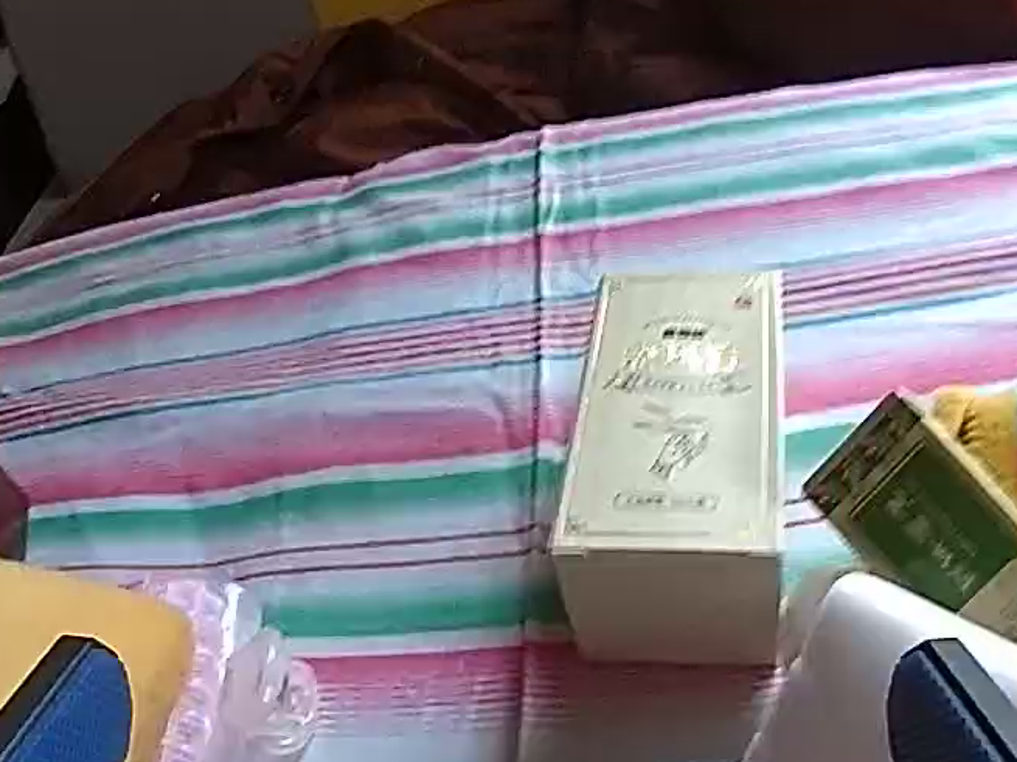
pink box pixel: Not in this picture
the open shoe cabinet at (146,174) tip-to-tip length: Open shoe cabinet not found
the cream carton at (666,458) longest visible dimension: 106 millimeters
